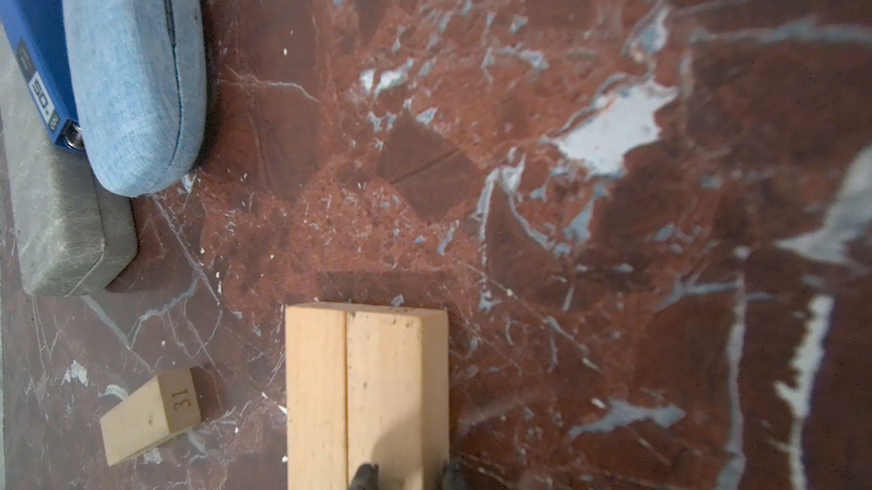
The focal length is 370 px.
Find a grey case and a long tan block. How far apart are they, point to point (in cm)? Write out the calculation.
Grey case: pixel (76, 234), depth ≈ 17.9 cm
Long tan block: pixel (157, 412), depth ≈ 16.3 cm
Gap across the image ≈ 9.0 cm
Depth gap = 17.9 − 16.3 = 1.6 cm
Straight-line distance = √(gap across the image² + depth gap²) = √(9.0² + 1.6²) = 9.1 cm
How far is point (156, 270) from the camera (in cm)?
19.3
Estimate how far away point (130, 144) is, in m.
0.136
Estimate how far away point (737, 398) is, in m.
0.068
